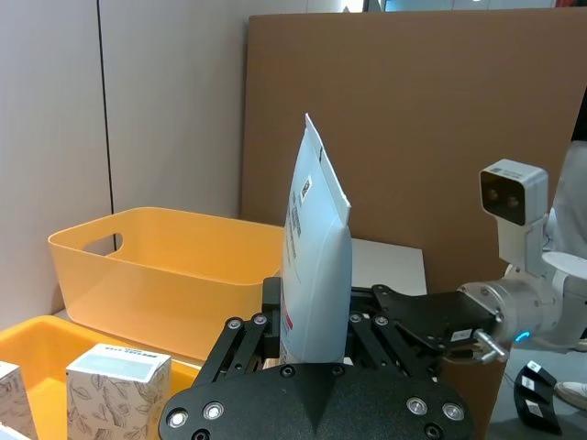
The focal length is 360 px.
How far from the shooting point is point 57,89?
44.6cm

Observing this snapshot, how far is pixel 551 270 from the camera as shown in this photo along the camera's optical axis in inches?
12.55

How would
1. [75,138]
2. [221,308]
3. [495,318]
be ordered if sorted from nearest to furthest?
[495,318], [221,308], [75,138]

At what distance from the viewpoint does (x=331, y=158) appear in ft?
2.87

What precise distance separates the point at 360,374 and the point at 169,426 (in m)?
0.07

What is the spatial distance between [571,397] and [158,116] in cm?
170.8

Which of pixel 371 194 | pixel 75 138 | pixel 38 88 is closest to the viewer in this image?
pixel 38 88

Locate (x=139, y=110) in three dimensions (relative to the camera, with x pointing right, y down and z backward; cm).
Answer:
(-25.2, -18.3, -59.1)

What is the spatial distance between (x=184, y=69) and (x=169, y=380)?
59.2cm

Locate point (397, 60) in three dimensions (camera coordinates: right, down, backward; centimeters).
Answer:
(22.5, -34.4, -76.8)

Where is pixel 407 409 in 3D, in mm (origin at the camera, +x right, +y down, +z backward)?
(39, 64, -121)

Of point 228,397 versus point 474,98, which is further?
point 474,98

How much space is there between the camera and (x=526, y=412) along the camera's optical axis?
1274 millimetres

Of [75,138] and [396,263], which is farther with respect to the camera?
[396,263]

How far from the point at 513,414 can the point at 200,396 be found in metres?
1.56

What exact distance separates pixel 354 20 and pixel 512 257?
2.171ft

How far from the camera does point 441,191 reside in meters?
0.80

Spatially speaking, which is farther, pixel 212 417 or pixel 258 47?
pixel 258 47

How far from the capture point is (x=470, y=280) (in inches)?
32.51

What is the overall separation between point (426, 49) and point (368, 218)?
1.268ft

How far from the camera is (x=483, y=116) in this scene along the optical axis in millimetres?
735

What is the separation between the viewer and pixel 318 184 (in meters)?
0.13

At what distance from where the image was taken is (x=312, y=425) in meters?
0.12
